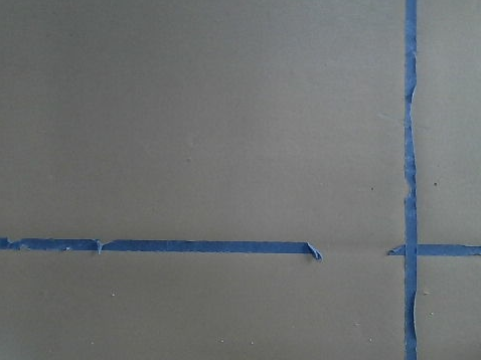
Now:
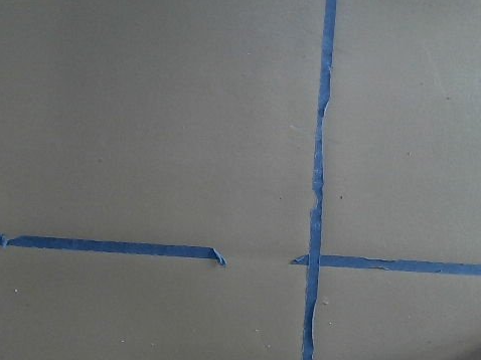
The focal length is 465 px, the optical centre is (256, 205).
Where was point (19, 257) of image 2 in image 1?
[114, 262]
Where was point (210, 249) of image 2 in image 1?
[304, 244]
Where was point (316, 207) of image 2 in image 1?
[410, 196]
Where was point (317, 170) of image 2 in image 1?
[408, 157]
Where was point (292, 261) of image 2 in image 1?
[389, 252]
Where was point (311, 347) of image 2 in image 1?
[414, 339]
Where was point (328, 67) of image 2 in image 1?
[413, 52]
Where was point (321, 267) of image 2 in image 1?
[419, 257]
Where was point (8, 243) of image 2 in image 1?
[103, 248]
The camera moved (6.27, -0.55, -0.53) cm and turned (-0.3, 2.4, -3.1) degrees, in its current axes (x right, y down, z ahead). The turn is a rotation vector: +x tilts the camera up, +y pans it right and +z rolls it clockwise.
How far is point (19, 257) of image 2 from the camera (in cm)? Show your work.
In image 1: (114, 262)
Lens distortion: small
Corrected for the turn = (114, 262) rotated by (0.3, -2.4, 3.1) degrees = (90, 252)
Parallax in x = 90 - 19 = 71 px
Pixels from centre = 90 - 256 = -166 px
Depth = (focal length × move right - pixels from centre × move ahead) / parallax = (465 × 6.27 - (-166) × (-0.53)) / 71 = (2915.55 - 87.98) / 71 = 2827.57 / 71 = 39.8 cm
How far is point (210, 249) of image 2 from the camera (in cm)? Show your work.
In image 1: (304, 244)
Lens distortion: small
Corrected for the turn = (304, 244) rotated by (0.3, -2.4, 3.1) degrees = (282, 243)
Parallax in x = 282 - 210 = 72 px
Pixels from centre = 282 - 256 = 26 px
Depth = (focal length × move right - pixels from centre × move ahead) / parallax = (465 × 6.27 - 26 × (-0.53)) / 72 = (2915.55 - (-13.78)) / 72 = 2929.33 / 72 = 40.7 cm
